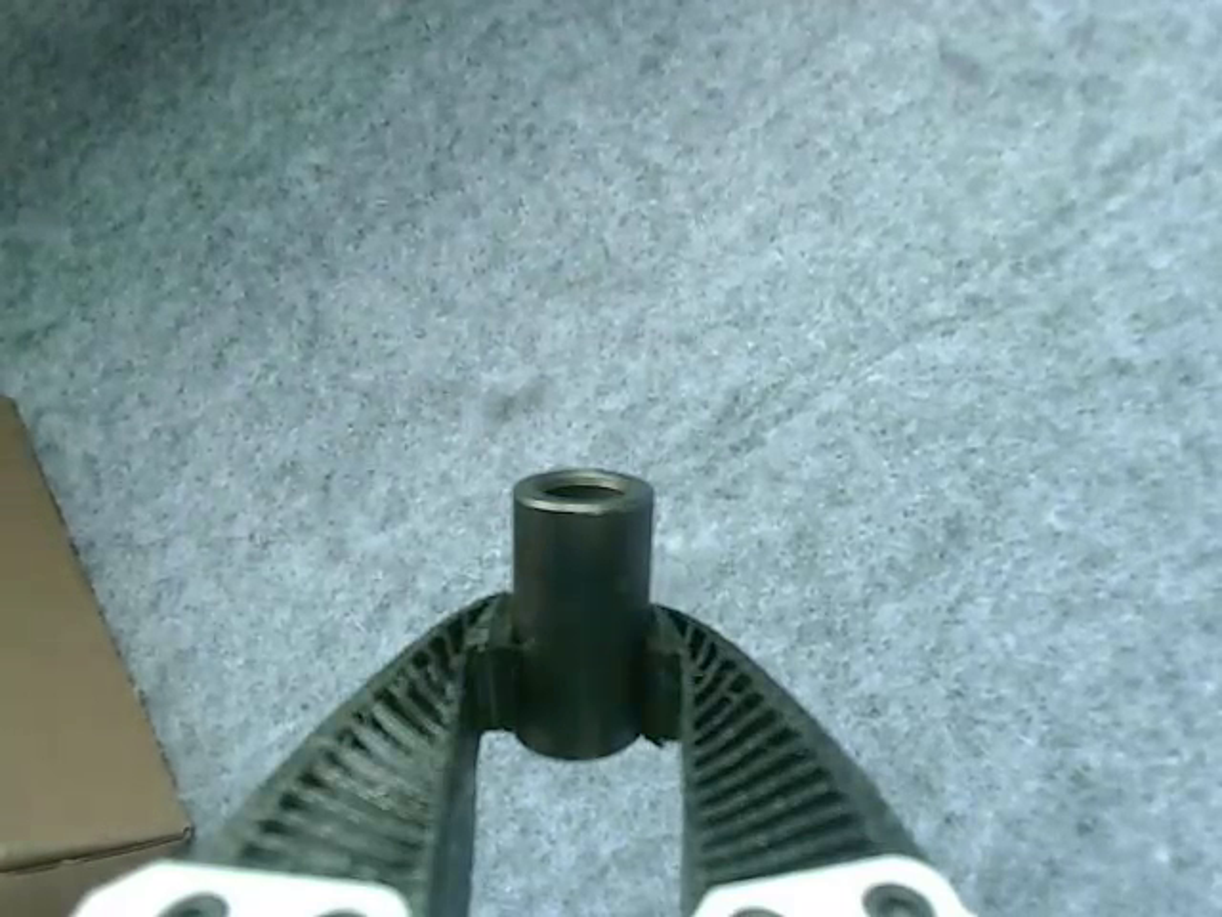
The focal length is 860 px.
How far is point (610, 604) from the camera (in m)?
0.10
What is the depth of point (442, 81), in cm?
23.8
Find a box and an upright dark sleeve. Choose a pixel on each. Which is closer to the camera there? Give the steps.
Box: pixel (60, 725), depth ≈ 19.2 cm
Upright dark sleeve: pixel (583, 595), depth ≈ 10.4 cm
Compare the depths: 10.4 < 19.2
Closer to the camera: upright dark sleeve
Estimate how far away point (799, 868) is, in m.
0.08
